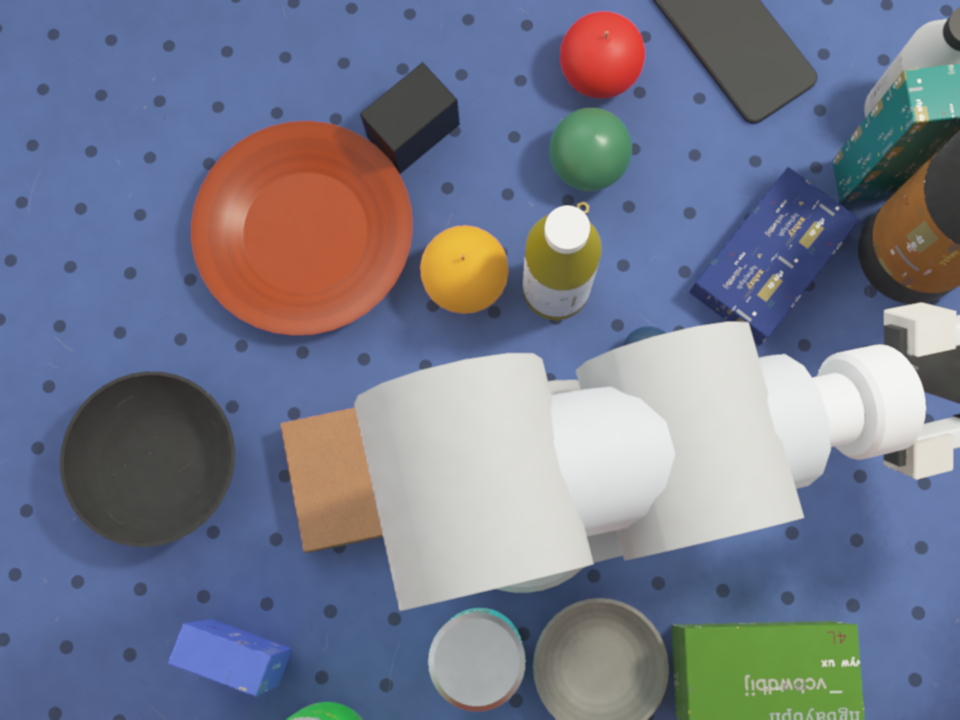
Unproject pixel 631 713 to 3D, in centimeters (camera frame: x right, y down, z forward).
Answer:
(11.5, 26.8, 90.1)

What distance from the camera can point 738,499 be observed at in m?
0.64

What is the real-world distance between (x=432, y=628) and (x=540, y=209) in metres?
0.35

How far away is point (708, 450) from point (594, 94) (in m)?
0.43

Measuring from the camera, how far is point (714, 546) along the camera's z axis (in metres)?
0.94

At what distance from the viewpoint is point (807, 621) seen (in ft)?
3.03

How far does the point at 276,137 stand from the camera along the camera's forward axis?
0.99 metres

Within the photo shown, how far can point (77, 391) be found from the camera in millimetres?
969

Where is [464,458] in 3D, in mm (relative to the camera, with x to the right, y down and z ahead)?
(-8, 49, 595)

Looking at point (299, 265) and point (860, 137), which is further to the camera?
point (299, 265)

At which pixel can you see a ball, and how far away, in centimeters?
(590, 149), 93.0 centimeters

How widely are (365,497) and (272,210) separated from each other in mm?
255

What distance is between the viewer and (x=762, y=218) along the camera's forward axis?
37.39 inches

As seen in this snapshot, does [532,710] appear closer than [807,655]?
No

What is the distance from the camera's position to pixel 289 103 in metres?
1.01

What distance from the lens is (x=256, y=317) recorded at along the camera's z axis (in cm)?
95.8

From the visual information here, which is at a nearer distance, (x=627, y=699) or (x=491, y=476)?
(x=491, y=476)

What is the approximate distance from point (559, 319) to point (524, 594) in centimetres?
22.2
